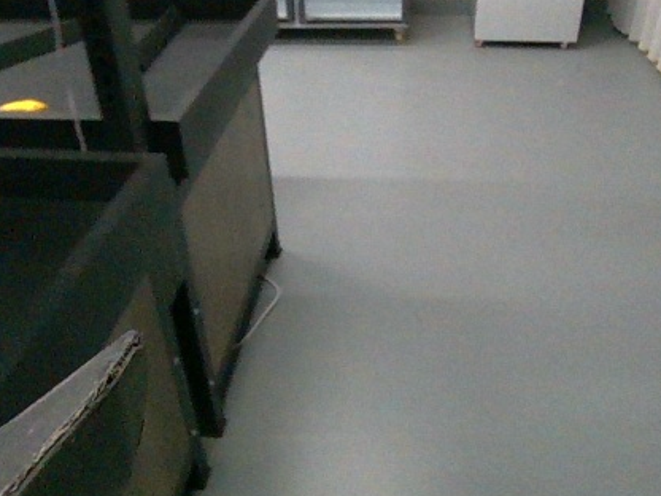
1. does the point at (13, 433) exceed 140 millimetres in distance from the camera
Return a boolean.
False
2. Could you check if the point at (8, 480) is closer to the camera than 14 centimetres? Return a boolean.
True
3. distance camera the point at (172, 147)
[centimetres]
95.4 centimetres.
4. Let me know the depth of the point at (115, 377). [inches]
3.5 inches.
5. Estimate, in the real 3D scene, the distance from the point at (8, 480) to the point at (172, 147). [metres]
0.924 metres.
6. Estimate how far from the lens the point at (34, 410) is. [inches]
3.1 inches.
